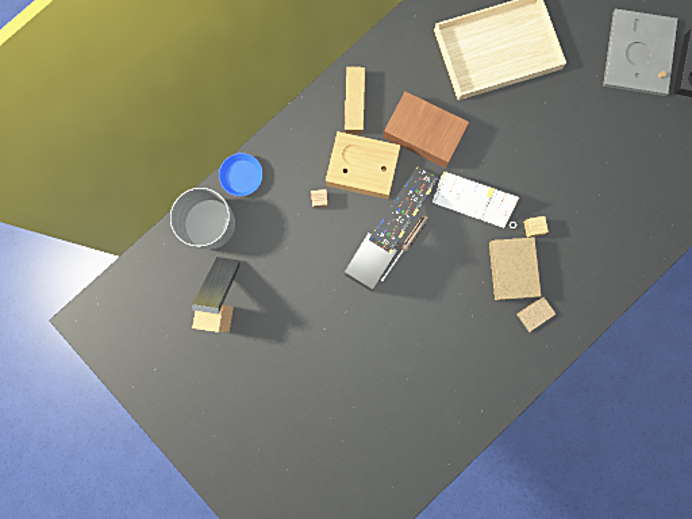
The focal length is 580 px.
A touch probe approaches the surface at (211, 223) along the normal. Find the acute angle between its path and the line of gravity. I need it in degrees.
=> Around 0°
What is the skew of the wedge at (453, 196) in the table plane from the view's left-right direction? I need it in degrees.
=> Around 20°
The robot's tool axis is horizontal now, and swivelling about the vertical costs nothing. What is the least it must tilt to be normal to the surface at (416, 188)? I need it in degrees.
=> Around 62°
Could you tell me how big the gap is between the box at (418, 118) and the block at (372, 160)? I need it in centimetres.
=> Around 1 cm
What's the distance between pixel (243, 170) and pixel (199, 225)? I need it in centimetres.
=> Around 13 cm
